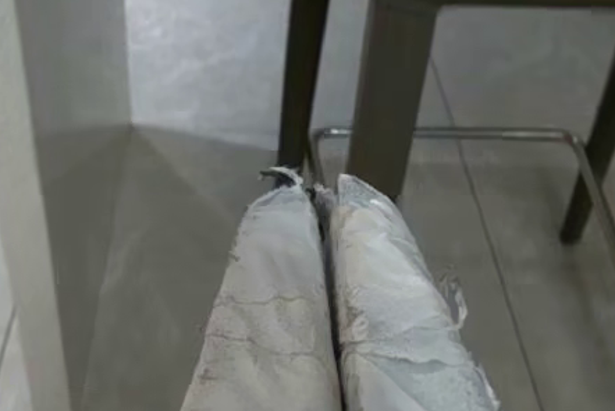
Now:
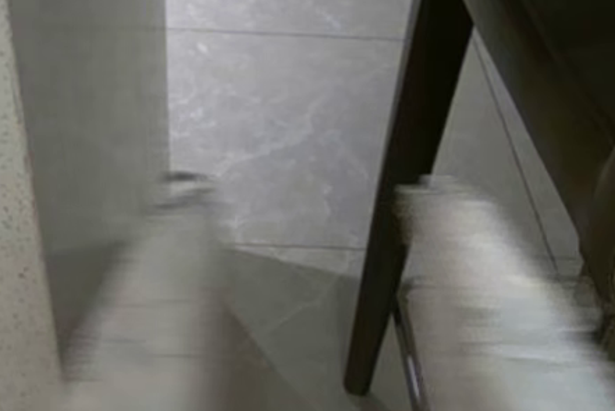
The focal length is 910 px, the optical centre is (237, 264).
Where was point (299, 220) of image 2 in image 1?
[242, 112]
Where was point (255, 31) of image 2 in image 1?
out of view
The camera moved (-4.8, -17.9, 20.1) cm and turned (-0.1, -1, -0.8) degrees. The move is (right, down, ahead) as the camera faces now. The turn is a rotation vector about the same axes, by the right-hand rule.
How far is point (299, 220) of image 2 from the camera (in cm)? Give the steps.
In image 1: (242, 112)
Lens distortion: small
Corrected for the turn = (242, 112) rotated by (0.1, 1, 0.8) degrees = (260, 111)
Disparity in y = 111 - 220 = -109 px
Pixels from centre = 111 - 264 = -153 px
Depth = (focal length * move down - pixels from centre * move ahead) / disparity = (910 * (-17.9) - (-153) * 20.1) / (-109) = (-16289 - (-3075.3)) / (-109) = -13213.7 / (-109) = 121.2 cm
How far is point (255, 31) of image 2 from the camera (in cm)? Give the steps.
In image 1: out of view, so can't triangulate
Depth by eye ~ 161.9 cm
